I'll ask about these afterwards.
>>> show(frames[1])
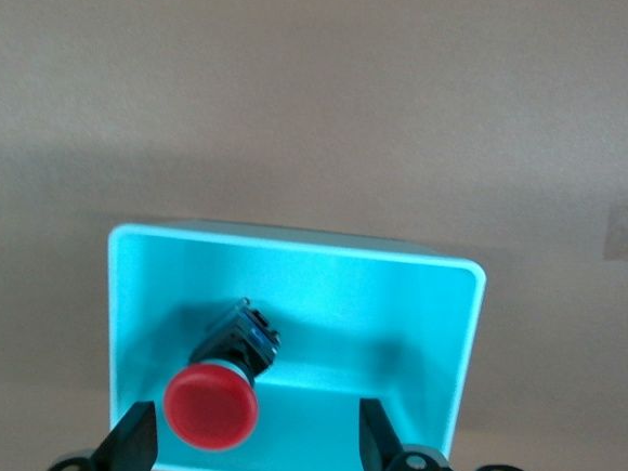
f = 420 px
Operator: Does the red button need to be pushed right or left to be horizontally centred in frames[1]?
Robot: right
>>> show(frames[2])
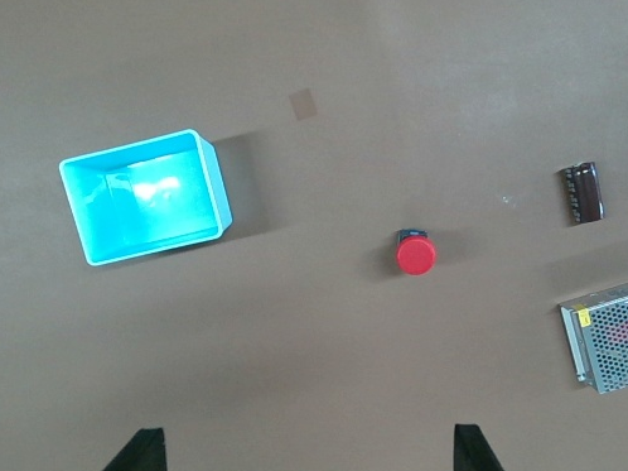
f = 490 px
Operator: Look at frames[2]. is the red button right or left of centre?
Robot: right
